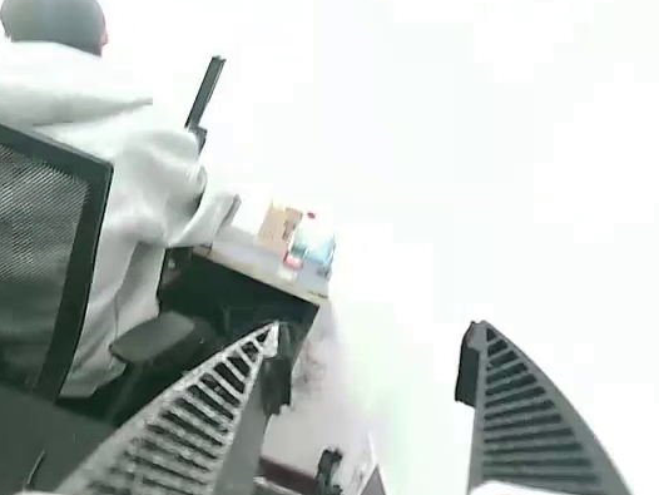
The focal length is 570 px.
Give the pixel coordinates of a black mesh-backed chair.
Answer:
[8,257]

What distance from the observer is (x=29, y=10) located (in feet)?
3.458

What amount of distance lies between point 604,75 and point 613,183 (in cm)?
24.1

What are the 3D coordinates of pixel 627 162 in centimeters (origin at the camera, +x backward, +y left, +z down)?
(-86.3, -44.9, -12.9)

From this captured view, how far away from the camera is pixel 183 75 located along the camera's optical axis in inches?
92.49

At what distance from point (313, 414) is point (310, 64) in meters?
1.344

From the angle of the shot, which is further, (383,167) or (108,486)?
(383,167)

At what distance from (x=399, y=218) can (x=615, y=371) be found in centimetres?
95.3

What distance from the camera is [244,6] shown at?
2276 mm

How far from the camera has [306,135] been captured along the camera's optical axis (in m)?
2.268

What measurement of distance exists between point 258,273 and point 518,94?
1077 mm

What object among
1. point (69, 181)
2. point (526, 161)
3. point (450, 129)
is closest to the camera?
point (69, 181)

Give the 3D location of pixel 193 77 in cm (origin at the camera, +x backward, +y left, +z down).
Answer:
(-234.8, 56.4, -70.7)

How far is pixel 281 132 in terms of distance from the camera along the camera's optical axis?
2.303 meters

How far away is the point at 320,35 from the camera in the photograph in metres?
2.245

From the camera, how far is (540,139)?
1.108 meters

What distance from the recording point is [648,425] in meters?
0.664

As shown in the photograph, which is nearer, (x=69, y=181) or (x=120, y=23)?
(x=69, y=181)
